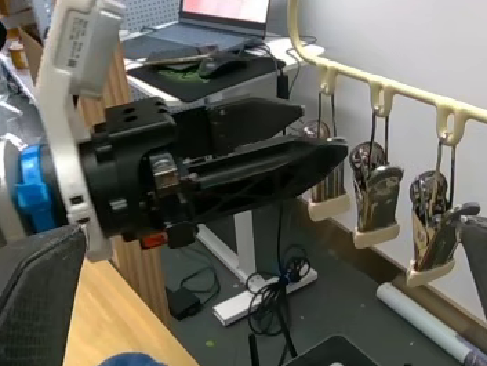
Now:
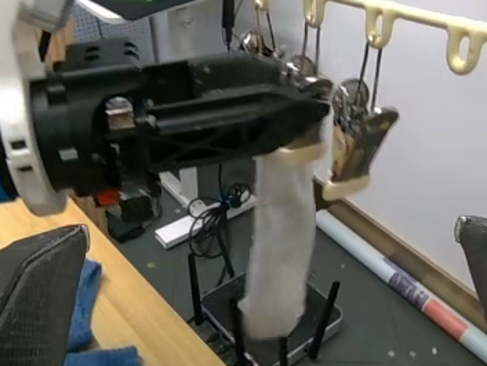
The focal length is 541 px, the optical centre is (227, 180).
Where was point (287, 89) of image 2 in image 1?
moved
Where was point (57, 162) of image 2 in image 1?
moved
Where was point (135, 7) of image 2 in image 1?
[192, 89]
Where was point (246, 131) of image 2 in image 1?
moved
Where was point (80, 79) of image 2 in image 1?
moved
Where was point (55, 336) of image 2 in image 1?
on the gripper
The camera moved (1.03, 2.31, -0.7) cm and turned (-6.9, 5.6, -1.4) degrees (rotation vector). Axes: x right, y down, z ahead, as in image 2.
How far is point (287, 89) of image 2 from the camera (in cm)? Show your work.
In image 1: it moved, so can't triangulate
Depth by eye ≈ 21.0 cm
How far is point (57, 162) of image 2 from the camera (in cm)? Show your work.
In image 1: it moved, so can't triangulate
Depth by eye ≈ 19.8 cm
